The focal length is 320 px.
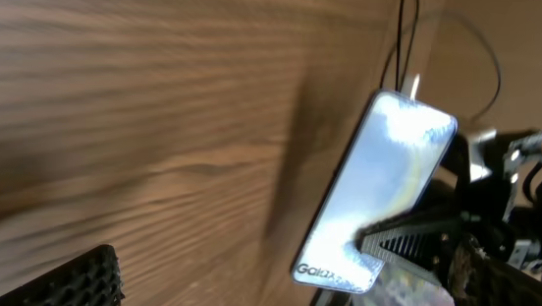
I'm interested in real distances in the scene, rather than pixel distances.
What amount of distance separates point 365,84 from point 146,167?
12.32 inches

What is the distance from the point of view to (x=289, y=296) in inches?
14.01

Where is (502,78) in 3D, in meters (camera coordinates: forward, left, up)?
(0.818, -0.605, 0.195)

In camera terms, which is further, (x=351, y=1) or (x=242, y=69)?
(x=351, y=1)

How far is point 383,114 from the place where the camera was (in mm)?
214

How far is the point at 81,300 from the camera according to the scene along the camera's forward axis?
3.00 inches

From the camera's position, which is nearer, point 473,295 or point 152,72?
point 473,295

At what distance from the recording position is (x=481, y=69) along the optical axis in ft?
2.742

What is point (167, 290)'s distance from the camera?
169mm

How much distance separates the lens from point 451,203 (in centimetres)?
25.1

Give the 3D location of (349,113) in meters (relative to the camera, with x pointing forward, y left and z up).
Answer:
(0.361, -0.089, 0.045)

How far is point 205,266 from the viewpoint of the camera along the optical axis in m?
0.194

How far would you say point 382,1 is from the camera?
1.144ft

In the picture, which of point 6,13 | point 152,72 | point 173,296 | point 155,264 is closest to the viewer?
point 6,13

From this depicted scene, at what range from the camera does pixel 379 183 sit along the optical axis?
23.4cm

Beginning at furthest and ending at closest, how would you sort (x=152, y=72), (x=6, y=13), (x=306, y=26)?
(x=306, y=26) > (x=152, y=72) > (x=6, y=13)

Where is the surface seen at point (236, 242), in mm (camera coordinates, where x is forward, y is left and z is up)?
(219, 24, -61)

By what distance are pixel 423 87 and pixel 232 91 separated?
34.85 inches

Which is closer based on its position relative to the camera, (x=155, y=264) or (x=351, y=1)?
(x=155, y=264)

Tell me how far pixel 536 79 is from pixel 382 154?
834 millimetres

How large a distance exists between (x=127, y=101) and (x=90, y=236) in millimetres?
52

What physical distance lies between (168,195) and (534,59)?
98.4cm

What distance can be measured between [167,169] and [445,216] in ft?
0.673
